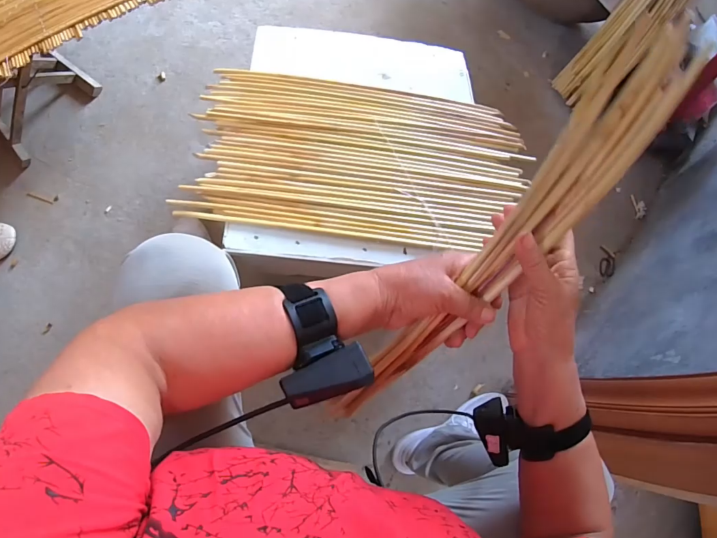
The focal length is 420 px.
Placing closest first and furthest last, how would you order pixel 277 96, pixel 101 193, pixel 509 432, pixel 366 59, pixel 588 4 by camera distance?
pixel 509 432 → pixel 277 96 → pixel 366 59 → pixel 101 193 → pixel 588 4

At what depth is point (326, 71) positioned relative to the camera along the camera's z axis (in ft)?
2.167

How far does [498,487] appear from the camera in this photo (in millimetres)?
431

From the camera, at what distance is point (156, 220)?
792 millimetres

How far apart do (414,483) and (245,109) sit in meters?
0.772

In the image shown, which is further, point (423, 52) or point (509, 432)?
point (423, 52)

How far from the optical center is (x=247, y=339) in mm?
293

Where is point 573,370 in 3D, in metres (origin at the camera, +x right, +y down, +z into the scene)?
(0.193, 0.090, 0.326)

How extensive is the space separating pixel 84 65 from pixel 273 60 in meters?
0.596

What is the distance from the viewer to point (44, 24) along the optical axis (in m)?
0.513

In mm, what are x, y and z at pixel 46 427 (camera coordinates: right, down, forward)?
(-155, 91, 164)

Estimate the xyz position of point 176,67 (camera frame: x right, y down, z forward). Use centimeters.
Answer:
(-42.8, -49.5, 86.9)

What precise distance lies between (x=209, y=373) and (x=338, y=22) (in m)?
1.013

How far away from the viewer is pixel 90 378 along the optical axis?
216 millimetres

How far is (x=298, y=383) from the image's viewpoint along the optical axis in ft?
1.026

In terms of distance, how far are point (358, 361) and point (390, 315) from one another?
0.176ft

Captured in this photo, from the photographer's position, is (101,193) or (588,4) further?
(588,4)

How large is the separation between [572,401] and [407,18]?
1.082 meters

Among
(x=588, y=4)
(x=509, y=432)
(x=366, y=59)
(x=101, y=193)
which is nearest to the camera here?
(x=509, y=432)

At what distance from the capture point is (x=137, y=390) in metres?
0.239

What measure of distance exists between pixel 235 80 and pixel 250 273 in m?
0.413

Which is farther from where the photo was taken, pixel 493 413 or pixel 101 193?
pixel 101 193

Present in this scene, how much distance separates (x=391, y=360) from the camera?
1.318 feet
